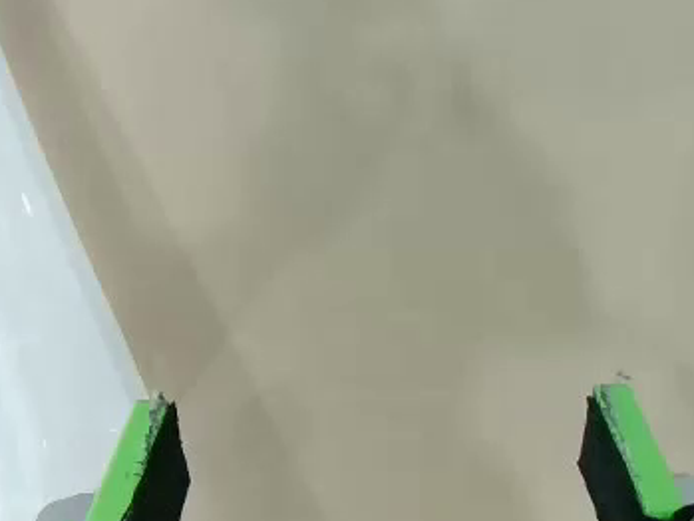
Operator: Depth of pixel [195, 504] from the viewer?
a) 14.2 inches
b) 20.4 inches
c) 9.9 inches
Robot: c
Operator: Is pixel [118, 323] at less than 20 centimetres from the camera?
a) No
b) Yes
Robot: a
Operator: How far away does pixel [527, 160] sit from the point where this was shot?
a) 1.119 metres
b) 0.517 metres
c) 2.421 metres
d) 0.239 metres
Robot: d
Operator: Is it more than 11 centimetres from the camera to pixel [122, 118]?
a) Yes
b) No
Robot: a
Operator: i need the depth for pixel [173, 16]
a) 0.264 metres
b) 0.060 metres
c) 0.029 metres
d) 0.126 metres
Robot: a
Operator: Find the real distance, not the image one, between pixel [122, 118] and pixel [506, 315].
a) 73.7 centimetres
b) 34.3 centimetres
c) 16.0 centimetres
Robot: c
